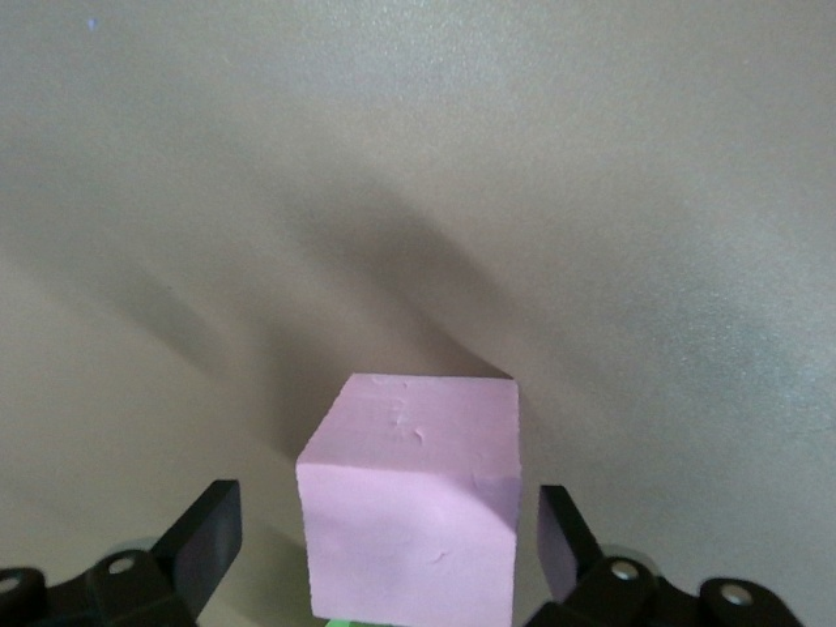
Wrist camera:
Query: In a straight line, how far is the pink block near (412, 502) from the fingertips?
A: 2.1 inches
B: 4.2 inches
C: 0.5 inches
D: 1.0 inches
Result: D: 1.0 inches
